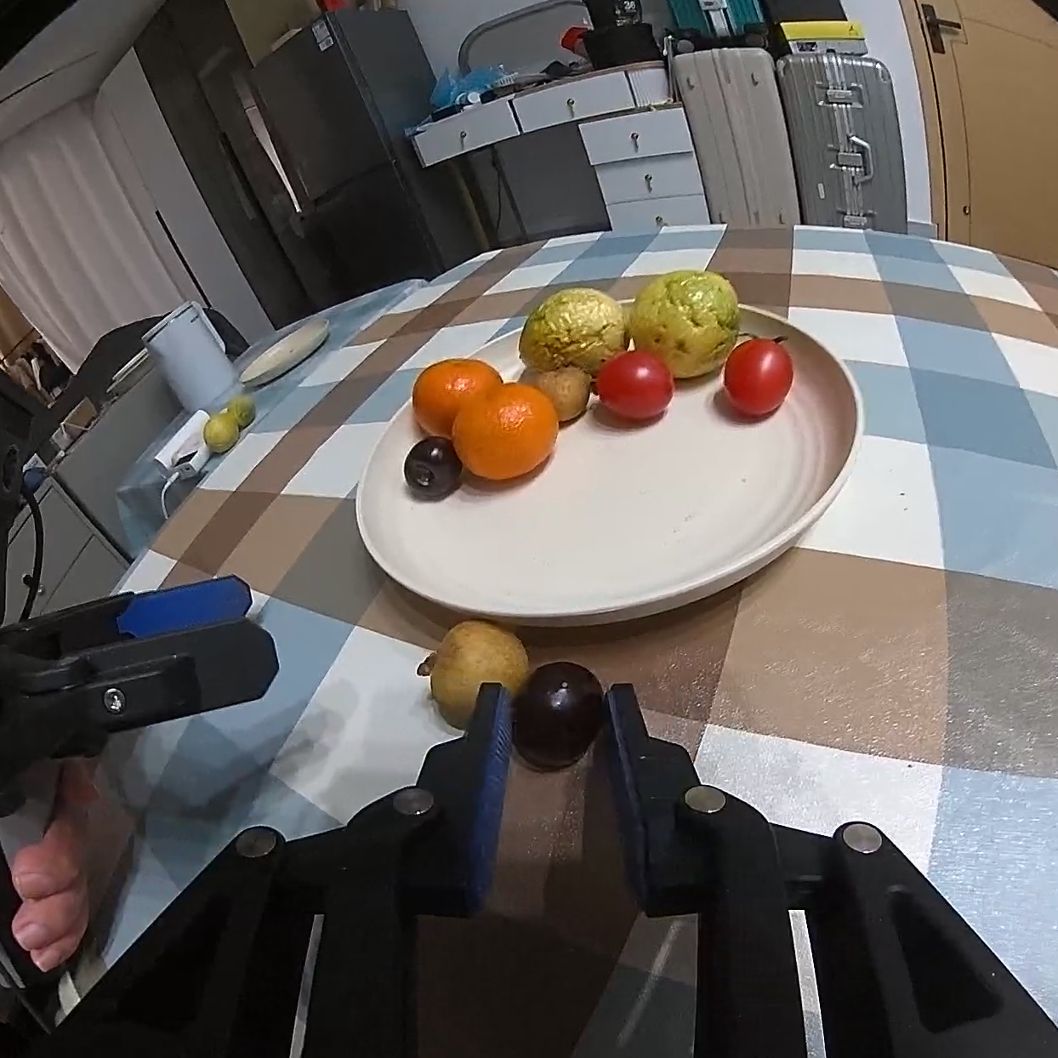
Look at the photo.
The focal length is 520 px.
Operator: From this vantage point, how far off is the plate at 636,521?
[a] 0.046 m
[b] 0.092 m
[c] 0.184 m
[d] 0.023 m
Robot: [c]
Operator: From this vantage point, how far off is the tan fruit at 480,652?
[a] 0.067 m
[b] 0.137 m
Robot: [b]
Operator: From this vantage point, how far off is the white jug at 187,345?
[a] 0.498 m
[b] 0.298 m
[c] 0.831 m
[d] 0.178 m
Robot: [c]
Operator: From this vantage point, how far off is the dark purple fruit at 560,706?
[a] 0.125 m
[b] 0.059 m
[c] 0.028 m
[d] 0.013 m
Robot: [a]
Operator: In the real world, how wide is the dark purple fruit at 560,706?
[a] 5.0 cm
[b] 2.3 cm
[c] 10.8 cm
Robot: [b]
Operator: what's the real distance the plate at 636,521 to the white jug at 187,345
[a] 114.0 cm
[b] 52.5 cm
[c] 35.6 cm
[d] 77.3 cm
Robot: [a]
